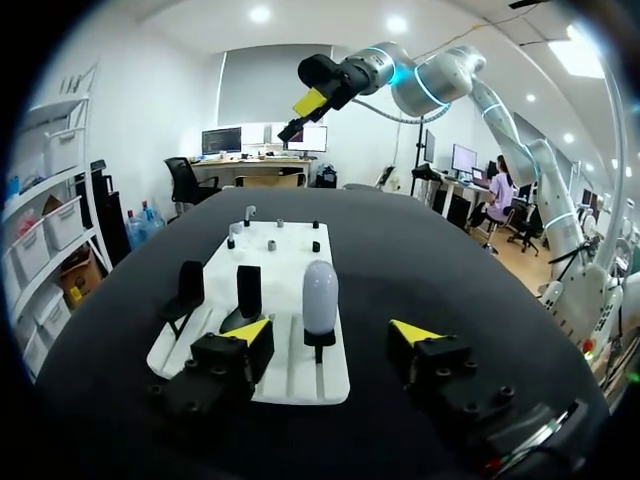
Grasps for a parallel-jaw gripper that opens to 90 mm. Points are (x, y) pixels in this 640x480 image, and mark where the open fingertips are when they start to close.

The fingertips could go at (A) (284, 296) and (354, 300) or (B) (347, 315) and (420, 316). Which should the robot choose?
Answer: A

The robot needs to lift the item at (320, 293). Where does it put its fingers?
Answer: [[286, 311], [351, 314]]

